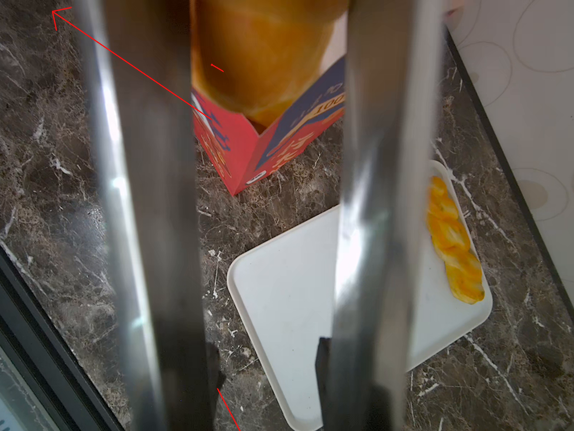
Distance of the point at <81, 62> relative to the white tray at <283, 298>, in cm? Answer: 40.4 centimeters
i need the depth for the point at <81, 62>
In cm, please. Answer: 29.2 centimeters
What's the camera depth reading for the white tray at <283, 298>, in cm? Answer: 35.8 centimeters
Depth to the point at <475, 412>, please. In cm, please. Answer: 44.3 centimeters
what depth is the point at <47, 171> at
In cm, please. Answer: 28.6 centimeters
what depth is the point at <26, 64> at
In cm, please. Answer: 27.8 centimeters
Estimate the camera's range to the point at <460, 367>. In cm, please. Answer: 43.4 centimeters
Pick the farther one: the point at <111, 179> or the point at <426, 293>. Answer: the point at <426, 293>
